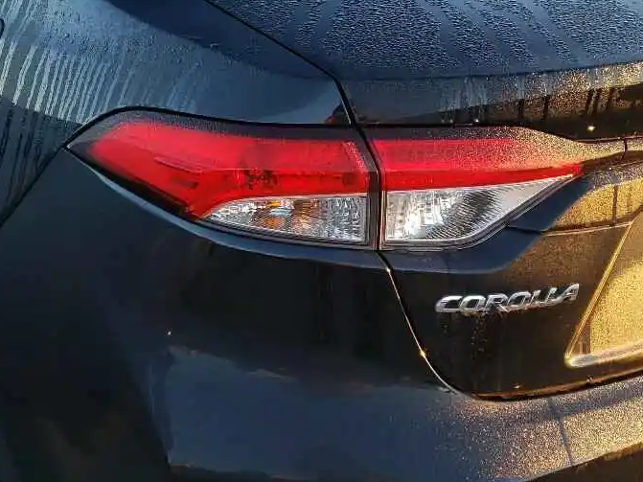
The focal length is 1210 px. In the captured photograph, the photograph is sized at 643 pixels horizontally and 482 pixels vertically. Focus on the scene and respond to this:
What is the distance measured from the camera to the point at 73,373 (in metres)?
1.75

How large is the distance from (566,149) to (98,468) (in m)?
0.80

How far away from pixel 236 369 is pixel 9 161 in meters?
0.52

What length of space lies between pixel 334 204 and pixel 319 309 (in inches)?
5.5

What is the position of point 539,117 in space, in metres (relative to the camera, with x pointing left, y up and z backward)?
(-0.28, 0.16, -1.58)

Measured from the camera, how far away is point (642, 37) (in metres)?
1.68

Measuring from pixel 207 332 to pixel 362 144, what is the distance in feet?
1.07

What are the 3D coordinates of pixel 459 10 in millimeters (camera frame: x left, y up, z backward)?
(-196, 328, -1724)

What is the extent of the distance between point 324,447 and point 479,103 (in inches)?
19.2

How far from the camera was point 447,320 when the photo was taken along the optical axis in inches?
62.9

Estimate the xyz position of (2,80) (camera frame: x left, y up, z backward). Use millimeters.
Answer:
(500, 252, -1888)

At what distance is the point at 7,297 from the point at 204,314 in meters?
0.40

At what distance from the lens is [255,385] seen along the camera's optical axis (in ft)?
5.24

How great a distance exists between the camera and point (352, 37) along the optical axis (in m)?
1.61

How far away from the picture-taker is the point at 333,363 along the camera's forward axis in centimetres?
159

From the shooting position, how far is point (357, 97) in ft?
5.00

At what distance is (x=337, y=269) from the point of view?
156cm

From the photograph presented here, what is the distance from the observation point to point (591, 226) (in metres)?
1.63
